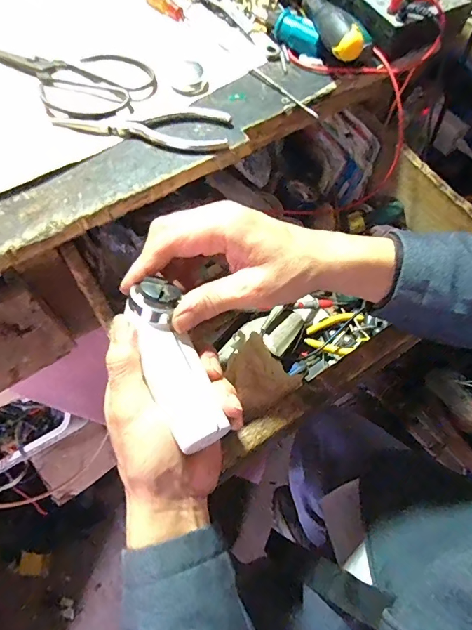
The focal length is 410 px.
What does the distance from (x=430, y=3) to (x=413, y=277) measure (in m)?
0.270

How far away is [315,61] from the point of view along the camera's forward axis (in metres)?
0.399

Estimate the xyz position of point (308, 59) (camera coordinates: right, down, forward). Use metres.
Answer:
(0.073, -0.254, 0.401)

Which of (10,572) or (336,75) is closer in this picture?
(336,75)

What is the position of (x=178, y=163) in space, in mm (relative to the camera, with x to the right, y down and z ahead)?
(-48, -128, 345)

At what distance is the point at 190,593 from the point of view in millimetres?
252

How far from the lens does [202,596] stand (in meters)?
0.256

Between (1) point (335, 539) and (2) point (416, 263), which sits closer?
(2) point (416, 263)

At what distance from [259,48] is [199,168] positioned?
16.5cm

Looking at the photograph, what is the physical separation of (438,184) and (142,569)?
457mm

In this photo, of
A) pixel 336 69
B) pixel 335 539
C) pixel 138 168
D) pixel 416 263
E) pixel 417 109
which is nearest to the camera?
pixel 416 263

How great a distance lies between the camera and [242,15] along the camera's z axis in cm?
42.8

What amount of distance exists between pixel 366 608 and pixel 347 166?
47.7cm

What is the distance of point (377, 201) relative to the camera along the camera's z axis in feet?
1.722

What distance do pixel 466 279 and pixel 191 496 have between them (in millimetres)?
259

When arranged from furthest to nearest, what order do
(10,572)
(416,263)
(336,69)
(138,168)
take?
(10,572) > (336,69) > (138,168) > (416,263)

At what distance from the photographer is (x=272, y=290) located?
27.9cm

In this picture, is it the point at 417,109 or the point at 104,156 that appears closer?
the point at 104,156

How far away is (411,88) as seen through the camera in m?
0.535

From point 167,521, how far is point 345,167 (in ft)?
1.484

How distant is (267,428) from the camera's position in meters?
0.329

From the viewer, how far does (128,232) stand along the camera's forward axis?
0.425 m

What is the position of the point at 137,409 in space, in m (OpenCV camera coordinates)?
(-0.064, 0.061, 0.268)
